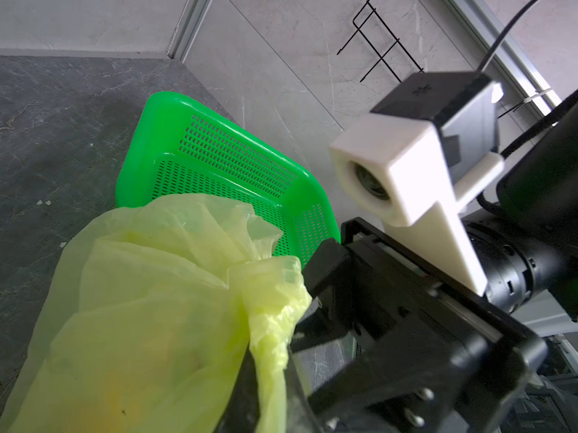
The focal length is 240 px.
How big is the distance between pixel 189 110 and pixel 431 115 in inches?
15.13

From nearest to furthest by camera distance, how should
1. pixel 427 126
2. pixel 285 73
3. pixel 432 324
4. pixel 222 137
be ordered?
1. pixel 427 126
2. pixel 432 324
3. pixel 222 137
4. pixel 285 73

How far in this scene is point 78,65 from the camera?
14.48 inches

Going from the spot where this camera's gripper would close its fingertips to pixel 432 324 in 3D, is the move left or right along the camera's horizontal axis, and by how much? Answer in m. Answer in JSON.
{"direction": "right", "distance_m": 0.063}

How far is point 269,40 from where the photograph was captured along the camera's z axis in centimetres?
56.3

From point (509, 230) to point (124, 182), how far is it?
29.8cm

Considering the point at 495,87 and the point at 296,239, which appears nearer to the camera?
the point at 495,87

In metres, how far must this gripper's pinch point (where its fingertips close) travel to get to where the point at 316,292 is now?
0.05

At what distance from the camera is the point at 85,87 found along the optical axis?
1.167 ft

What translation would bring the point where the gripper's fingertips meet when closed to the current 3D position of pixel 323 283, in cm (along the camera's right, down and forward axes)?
(2.7, -1.2, 4.1)

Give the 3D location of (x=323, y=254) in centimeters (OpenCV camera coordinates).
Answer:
(1.9, 2.1, 14.6)

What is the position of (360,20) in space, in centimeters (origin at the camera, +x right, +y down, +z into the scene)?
(14.7, -38.3, 50.7)

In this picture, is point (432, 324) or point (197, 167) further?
point (197, 167)

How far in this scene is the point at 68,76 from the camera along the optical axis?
13.55 inches

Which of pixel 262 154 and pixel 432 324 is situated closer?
pixel 432 324

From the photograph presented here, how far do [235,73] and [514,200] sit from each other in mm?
644

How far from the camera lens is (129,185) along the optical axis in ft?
0.75

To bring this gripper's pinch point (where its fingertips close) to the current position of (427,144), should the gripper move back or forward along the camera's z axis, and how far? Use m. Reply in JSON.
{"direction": "back", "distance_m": 0.022}

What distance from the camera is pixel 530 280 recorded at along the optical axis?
0.14 meters

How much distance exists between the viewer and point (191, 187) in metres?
0.40

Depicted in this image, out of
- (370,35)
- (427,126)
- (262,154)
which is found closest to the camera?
(427,126)

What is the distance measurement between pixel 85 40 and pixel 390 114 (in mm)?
585

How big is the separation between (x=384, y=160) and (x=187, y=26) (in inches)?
27.98

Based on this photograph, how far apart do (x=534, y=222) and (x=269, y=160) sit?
1.318ft

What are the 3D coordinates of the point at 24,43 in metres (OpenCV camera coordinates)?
(-0.404, -0.247, 0.324)

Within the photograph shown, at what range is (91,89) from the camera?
1.192ft

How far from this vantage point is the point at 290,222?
1.822 feet
